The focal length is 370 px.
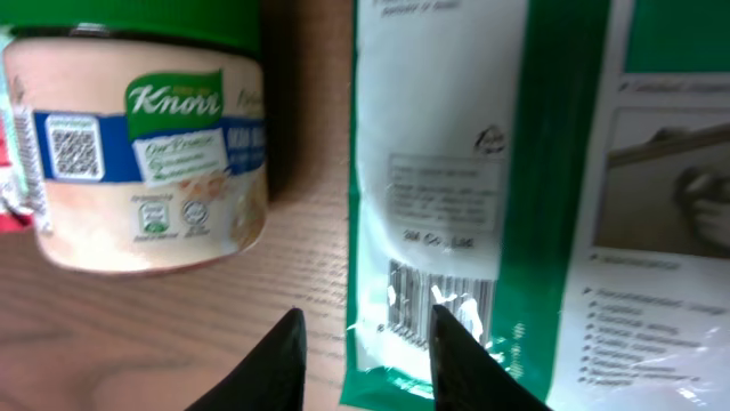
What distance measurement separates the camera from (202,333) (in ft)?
0.579

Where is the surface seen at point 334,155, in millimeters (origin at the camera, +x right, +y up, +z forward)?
(-10, 18, 139)

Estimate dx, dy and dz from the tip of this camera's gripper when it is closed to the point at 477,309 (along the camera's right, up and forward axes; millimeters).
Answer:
(38, 1, 24)

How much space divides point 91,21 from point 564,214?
12.9 cm

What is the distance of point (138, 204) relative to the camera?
0.092 m

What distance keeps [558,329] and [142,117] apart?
0.130 meters

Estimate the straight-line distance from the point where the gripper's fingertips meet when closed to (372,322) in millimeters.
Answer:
44

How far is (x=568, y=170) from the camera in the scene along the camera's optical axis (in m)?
0.103

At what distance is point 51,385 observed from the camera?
0.218 m

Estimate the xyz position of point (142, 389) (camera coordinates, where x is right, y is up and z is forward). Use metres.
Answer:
(-0.118, -0.100, 0.197)

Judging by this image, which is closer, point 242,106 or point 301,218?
point 242,106

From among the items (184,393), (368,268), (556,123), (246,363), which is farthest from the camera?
(184,393)

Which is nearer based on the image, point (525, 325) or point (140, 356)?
point (525, 325)

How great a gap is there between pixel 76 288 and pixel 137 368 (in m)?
0.053

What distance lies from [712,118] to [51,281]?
11.23 inches

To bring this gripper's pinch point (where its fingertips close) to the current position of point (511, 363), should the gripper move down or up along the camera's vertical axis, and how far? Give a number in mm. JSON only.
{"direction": "down", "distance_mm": 18}

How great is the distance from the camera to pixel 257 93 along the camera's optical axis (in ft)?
0.375

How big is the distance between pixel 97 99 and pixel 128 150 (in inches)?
0.50

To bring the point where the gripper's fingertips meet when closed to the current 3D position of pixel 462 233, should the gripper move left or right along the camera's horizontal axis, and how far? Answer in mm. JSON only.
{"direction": "right", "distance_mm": 32}

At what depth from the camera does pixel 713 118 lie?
92mm

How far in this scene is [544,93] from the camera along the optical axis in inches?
3.98

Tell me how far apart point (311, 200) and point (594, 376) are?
0.111 metres

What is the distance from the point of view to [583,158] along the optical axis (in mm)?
102

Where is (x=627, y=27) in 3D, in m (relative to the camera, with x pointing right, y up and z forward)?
(0.067, 0.044, 0.093)

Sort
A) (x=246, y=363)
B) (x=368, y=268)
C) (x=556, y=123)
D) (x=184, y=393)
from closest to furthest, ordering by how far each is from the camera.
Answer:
(x=246, y=363), (x=556, y=123), (x=368, y=268), (x=184, y=393)

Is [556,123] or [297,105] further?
[297,105]

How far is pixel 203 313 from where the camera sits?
0.174 metres
